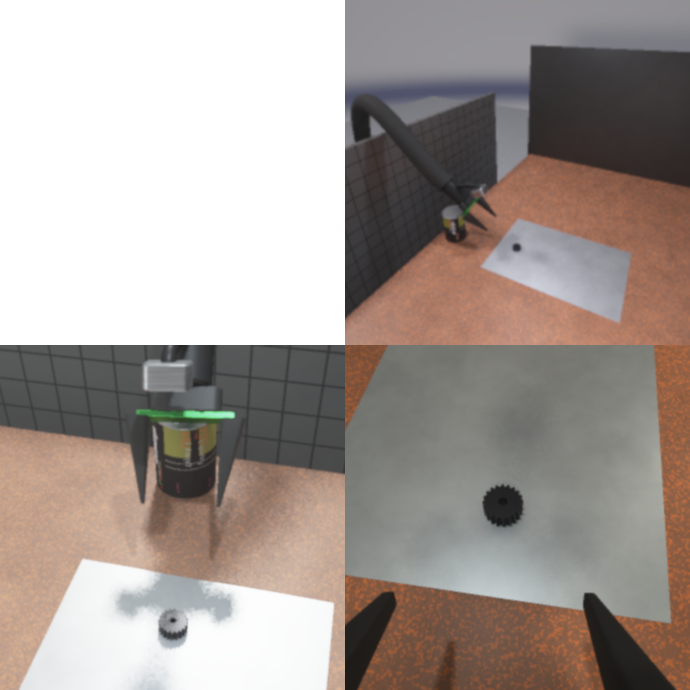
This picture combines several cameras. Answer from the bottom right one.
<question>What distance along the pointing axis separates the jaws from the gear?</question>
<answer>~10.6 centimetres</answer>
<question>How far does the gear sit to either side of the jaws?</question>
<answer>Right by 0.1 centimetres</answer>
